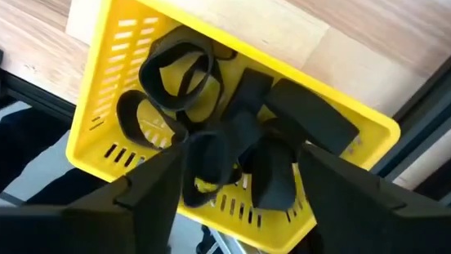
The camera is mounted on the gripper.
What's the distance from the claw tips to the yellow bin at pixel 118,26? [centimeters]
8.9 cm
